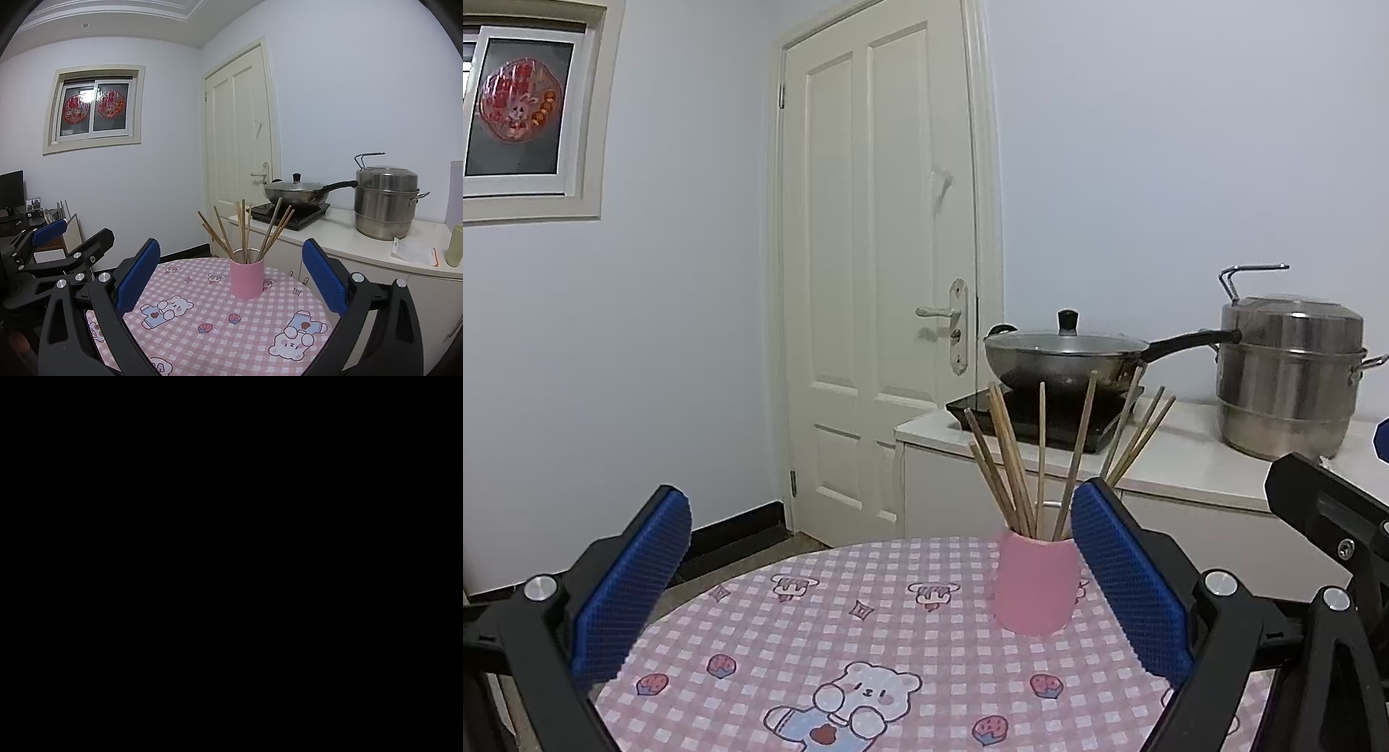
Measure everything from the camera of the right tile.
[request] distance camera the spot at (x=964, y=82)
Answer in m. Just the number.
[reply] 1.134
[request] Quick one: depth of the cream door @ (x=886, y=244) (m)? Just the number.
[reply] 1.389
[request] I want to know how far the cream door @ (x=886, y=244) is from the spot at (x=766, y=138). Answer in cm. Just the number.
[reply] 76.4
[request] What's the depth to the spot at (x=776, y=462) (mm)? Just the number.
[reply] 1858
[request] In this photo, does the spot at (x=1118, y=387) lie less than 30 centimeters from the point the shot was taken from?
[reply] no
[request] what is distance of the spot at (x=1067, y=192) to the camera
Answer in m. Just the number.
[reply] 1.046
